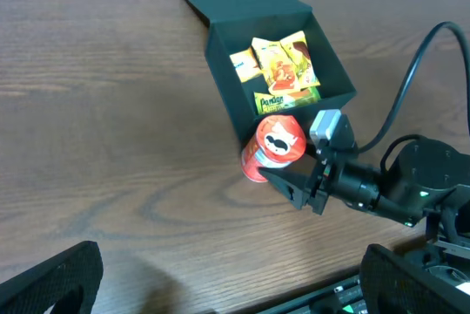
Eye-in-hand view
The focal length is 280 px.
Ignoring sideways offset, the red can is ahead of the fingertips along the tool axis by 273 mm.
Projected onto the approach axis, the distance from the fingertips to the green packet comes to 410 mm.
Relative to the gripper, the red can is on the right.
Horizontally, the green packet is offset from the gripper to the right.
